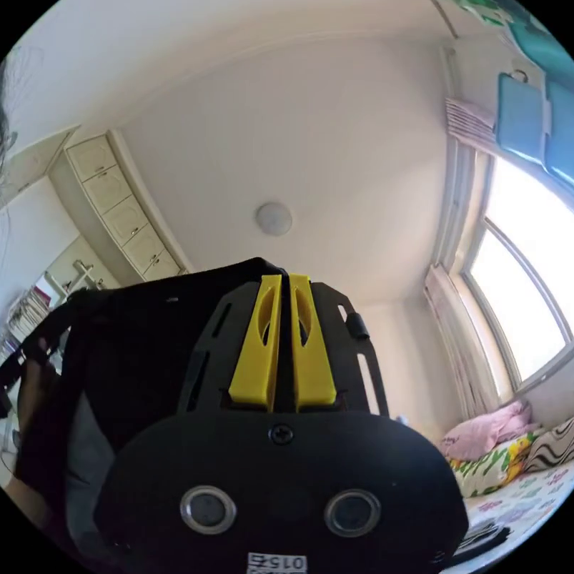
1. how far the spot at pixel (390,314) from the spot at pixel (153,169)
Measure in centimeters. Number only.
346.8
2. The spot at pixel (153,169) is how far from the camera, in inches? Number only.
61.8
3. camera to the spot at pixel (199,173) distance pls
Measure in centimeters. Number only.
163.1
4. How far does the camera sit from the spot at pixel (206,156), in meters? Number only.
1.522
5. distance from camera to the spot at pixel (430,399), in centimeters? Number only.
185.8
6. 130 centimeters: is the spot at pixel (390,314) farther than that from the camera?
Yes
